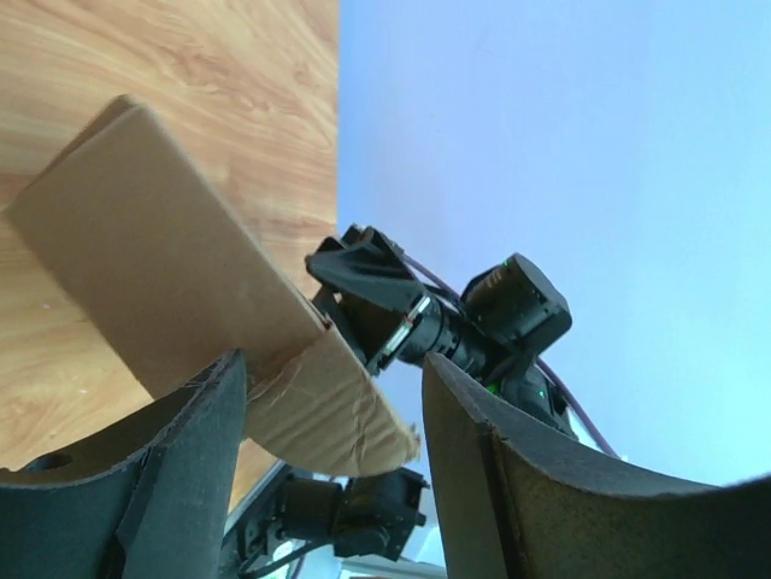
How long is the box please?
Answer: About 12.0 cm.
